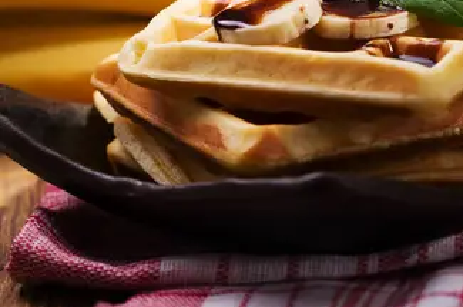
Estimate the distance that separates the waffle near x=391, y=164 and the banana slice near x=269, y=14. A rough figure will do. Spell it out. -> Fifty-six millimetres
